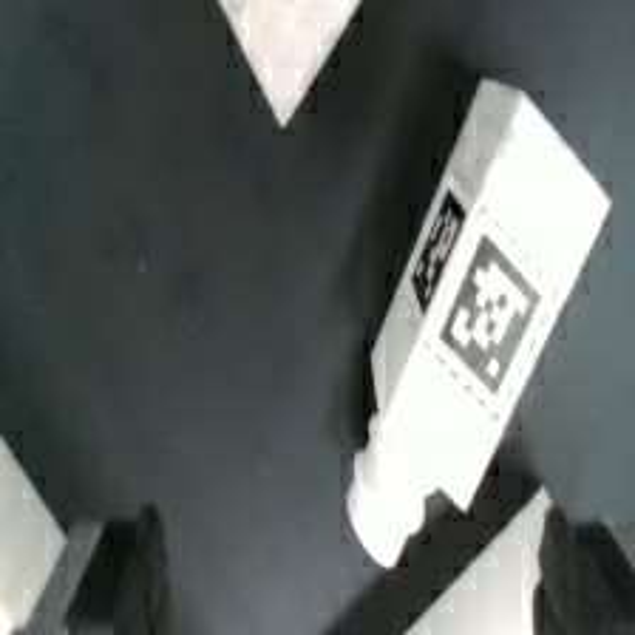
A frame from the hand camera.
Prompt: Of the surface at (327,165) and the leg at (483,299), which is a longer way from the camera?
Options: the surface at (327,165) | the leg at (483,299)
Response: the surface at (327,165)

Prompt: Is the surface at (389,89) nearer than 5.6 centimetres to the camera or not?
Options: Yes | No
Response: No

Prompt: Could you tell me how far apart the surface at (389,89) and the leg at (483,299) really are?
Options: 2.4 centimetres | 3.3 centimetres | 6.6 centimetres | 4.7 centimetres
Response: 4.7 centimetres

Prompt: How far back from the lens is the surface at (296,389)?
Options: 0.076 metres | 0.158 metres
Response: 0.158 metres

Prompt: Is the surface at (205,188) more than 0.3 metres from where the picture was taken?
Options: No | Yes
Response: No

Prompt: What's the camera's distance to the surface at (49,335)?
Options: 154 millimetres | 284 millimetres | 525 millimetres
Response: 154 millimetres

